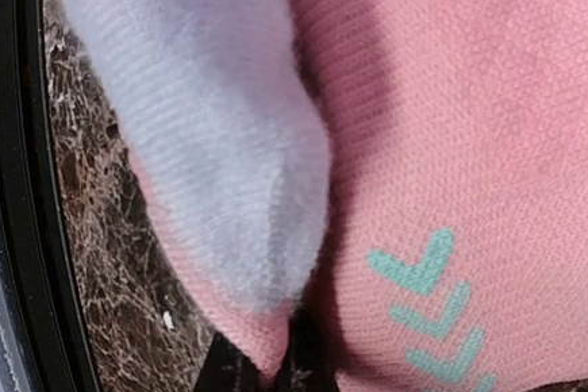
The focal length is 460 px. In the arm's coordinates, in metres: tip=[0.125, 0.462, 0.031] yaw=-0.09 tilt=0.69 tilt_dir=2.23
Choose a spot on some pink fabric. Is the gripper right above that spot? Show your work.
Pink fabric: at (467, 3)
Going straight down, the gripper lands at: (313, 301)
Error right in the picture ≈ 0.032 m
Error up in the picture ≈ 0.055 m
Picture right, in the arm's axes = (cos(yaw), sin(yaw)) = (cos(-0.09), sin(-0.09)) = (0.996, -0.090)
Picture up, in the arm's axes = (-sin(yaw), cos(yaw)) = (0.090, 0.996)
Move = error right · picture right + error up · picture up = 0.032 · (0.996, -0.090) + 0.055 · (0.090, 0.996) = (0.037, 0.052) m
Goal = tip + move = (0.125, 0.462) + (0.037, 0.052) = (0.162, 0.514) m
Length of the move = √(0.037² + 0.052²) = 0.064 m
Lined up (within 0.02 m)? 0.064 ≥ 0.02, so no
